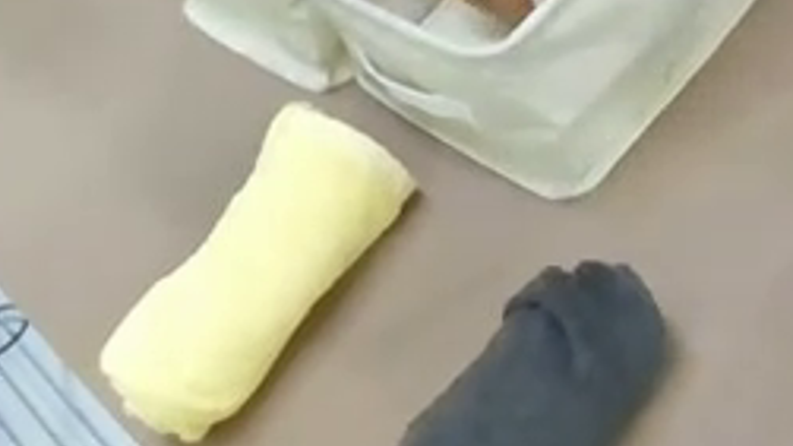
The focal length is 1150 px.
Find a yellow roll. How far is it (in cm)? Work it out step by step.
Pixel: (257, 267)
Edge pixels: (141, 419), (362, 134)
Apparent size = sqrt((362 - 141)^2 + (419 - 134)^2) = 361 px
Actual size ≈ 21.6 cm
Distance = focal length * actual size / apparent size = 1150 * 21.6 / 361 = 68.8 cm
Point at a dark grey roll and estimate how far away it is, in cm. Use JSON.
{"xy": [500, 444], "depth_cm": 53.6}
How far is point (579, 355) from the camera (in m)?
0.55
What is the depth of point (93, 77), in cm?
96.7
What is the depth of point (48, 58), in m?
1.01
